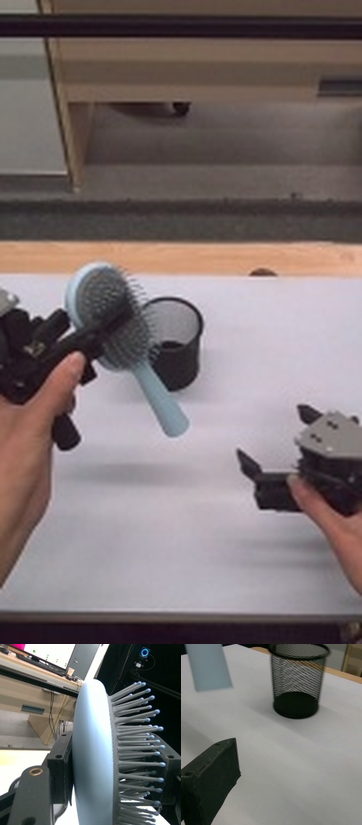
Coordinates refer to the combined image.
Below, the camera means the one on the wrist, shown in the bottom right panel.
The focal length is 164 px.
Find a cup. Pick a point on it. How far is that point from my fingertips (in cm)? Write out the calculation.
Where the fingertips would meet: at (309, 746), depth ≈ 11.2 cm
Cup: at (299, 681), depth ≈ 22.9 cm
Forward = object depth − fingertip depth = 22.9 − 11.2 = 11.7 cm
Right of the fingertips ≈ -0.4 cm
Down from the fingertips ≈ -8.3 cm
Distance = √(forward² + right² + down²) = √(11.7² + (-0.4)² + (-8.3)²) = 14.4 cm
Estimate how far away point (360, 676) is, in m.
1.917
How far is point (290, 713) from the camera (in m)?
0.267
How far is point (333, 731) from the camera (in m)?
0.252
